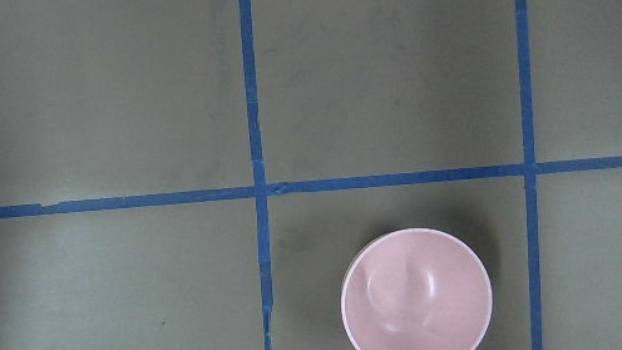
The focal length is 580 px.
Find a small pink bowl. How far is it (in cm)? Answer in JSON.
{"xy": [418, 289], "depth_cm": 51.0}
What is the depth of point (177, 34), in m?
0.500
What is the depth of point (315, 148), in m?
0.507
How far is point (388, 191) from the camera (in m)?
0.510
